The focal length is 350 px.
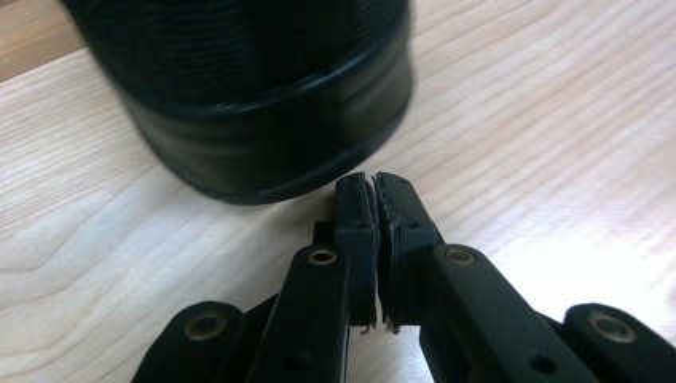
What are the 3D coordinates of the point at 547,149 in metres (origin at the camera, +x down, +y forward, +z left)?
(-0.016, 0.125, -0.076)

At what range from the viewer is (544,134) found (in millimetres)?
127

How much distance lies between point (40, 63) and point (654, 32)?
242mm

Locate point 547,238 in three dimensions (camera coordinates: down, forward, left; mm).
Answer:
(16, 116, -71)

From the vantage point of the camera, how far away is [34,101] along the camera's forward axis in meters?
0.13

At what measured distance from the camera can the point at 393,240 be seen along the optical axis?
0.250 feet

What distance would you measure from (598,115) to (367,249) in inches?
4.47

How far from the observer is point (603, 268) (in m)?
0.11

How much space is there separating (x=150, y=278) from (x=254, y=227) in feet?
0.12

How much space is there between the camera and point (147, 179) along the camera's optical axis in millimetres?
119

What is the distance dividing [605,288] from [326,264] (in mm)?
100

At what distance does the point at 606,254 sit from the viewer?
11.5cm

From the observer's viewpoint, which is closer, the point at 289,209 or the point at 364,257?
the point at 364,257

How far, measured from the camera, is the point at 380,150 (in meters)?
0.12

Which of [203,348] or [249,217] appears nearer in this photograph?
[203,348]

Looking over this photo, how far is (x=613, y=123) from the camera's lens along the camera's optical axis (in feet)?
0.42

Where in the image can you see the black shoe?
(255, 112)

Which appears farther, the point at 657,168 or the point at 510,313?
the point at 657,168
